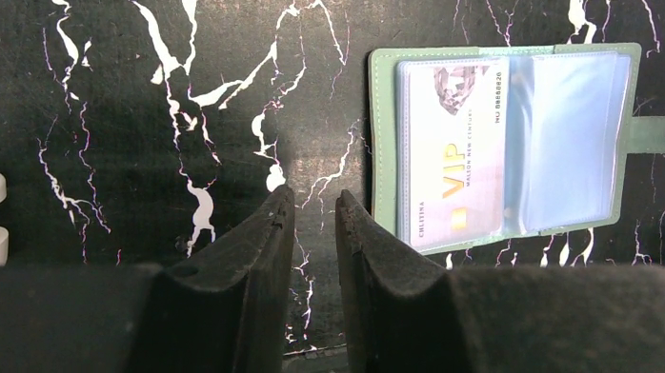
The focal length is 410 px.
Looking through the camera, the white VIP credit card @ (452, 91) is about 19 centimetres away.
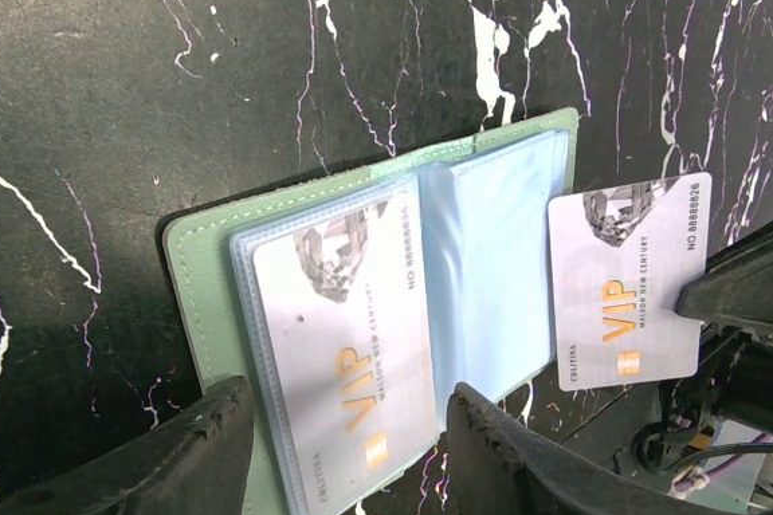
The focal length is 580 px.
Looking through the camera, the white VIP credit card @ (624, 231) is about 20 centimetres away.
